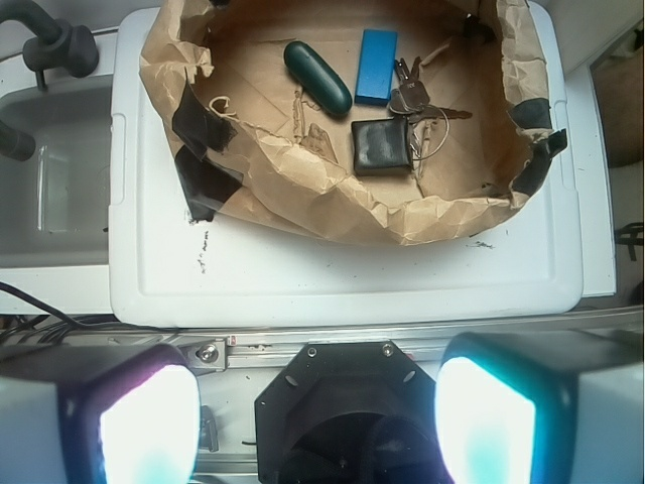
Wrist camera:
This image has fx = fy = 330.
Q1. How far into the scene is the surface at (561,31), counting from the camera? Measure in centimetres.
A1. Somewhere near 28.7 cm.

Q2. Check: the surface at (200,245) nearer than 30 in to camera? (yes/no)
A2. yes

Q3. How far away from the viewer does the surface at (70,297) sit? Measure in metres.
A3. About 0.330 m from the camera.

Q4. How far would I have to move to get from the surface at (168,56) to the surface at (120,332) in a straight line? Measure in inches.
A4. Looks like 10.3 in.

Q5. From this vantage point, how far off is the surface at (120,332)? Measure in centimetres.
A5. The surface at (120,332) sits about 32.8 cm away.

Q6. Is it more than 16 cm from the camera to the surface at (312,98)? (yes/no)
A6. yes

